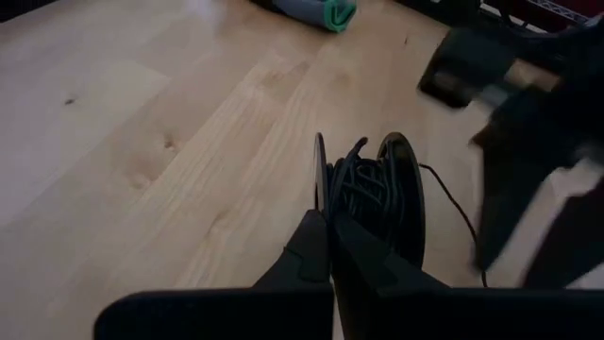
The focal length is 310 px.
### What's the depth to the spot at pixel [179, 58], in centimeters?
25.9 centimeters

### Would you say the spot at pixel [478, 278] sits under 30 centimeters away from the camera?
Yes

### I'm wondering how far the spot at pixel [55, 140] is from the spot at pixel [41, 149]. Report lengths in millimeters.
9 millimeters

